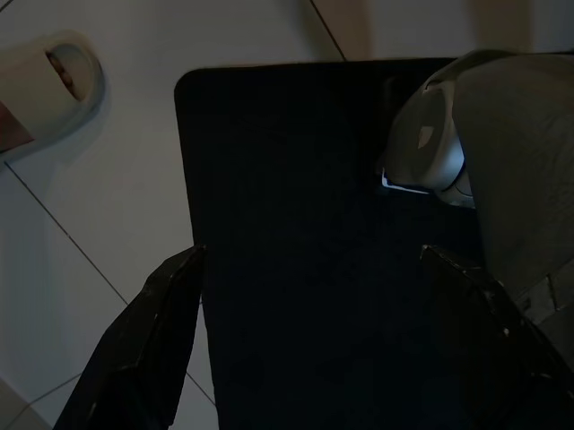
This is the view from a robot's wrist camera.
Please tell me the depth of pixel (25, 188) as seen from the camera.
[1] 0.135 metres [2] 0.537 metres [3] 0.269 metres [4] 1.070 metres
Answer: 2
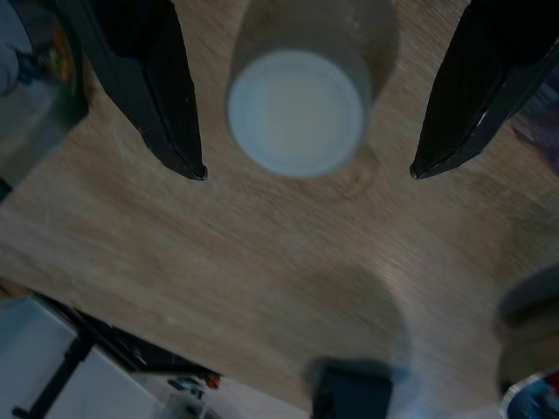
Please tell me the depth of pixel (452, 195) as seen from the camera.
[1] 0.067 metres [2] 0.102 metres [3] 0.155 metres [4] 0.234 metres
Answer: 4
